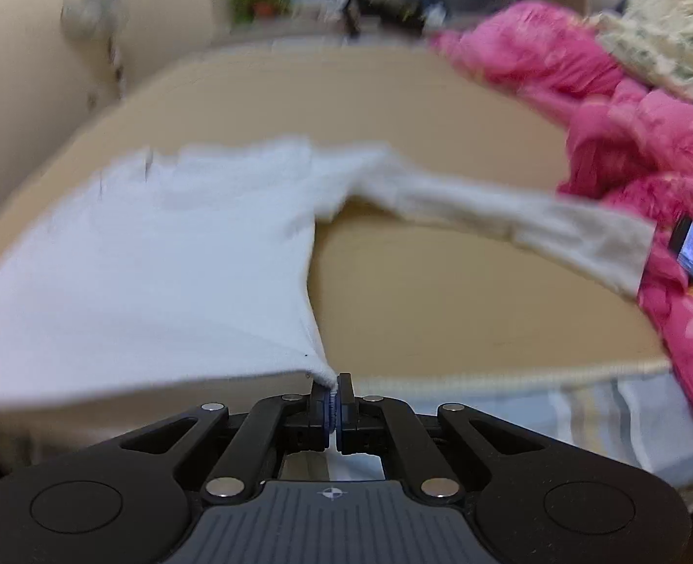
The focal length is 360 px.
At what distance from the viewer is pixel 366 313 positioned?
14.52 inches

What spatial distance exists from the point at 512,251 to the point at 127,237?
0.502m

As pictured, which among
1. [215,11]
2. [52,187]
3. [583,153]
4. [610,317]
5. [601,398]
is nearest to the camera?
[601,398]

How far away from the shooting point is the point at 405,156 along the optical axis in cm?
61.0

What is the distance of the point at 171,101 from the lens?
97.4 centimetres

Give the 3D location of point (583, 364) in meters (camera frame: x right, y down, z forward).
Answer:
(0.246, 0.082, 0.315)

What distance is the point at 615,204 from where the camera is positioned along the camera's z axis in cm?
40.6

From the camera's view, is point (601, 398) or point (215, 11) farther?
point (215, 11)

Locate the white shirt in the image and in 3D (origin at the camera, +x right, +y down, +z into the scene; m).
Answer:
(167, 261), at (-0.198, -0.024, 0.371)

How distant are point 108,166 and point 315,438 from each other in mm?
839

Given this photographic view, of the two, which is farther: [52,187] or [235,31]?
[235,31]

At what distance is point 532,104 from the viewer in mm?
868

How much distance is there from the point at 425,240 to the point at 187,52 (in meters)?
2.203

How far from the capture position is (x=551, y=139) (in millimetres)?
709

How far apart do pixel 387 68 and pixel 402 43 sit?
3.088 ft

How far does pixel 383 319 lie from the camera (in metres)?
0.364

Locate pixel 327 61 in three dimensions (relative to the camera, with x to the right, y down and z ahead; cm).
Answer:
(-6.2, -82.7, 119.4)

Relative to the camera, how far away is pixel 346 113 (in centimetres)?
76.8
